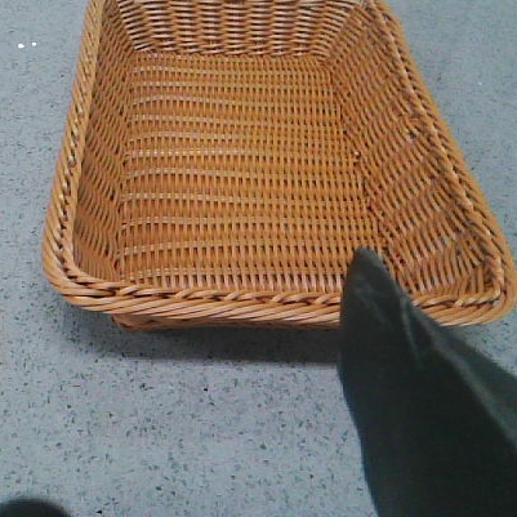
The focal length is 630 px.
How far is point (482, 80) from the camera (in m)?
0.575
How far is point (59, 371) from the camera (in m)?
0.334
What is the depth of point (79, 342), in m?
0.348
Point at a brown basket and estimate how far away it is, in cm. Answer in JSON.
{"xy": [258, 136], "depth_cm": 47.2}
